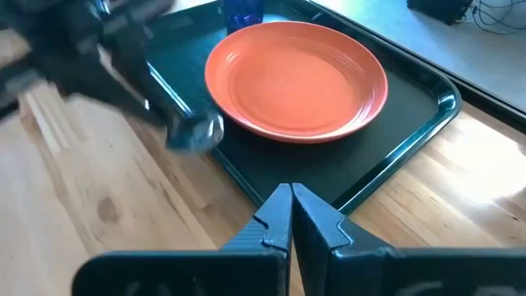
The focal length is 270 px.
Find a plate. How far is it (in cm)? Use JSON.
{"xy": [297, 79], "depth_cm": 40.5}
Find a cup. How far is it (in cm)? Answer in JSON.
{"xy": [243, 11], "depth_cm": 46.5}
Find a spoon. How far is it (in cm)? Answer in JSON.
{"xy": [196, 134], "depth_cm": 22.1}
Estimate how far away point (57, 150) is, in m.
0.32
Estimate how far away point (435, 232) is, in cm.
27.7
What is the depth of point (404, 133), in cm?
35.7
